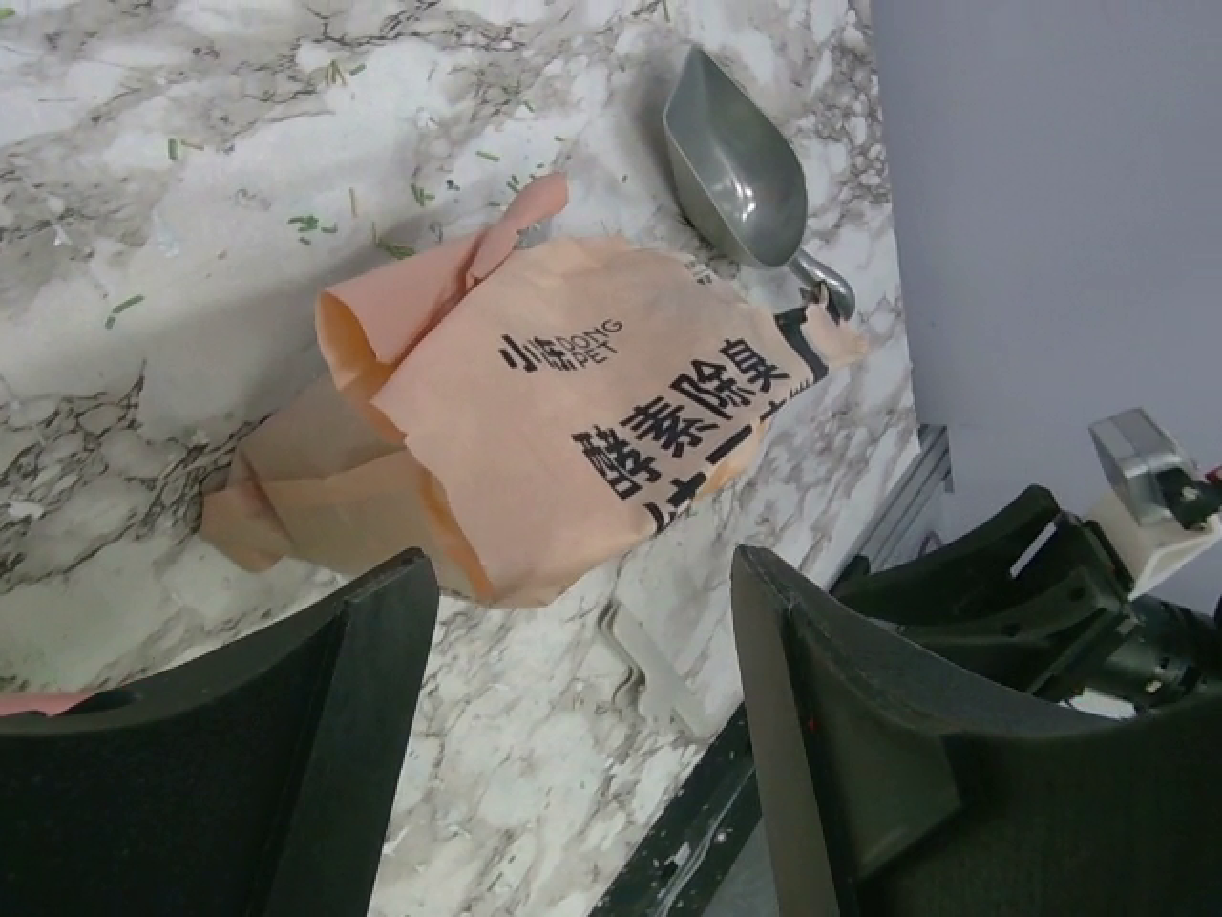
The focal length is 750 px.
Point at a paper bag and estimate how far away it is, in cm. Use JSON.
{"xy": [524, 409], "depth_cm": 18.6}
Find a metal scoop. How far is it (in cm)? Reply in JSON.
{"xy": [739, 180], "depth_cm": 47.9}
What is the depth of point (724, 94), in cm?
42.4
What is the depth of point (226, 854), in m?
0.068
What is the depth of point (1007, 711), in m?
0.068
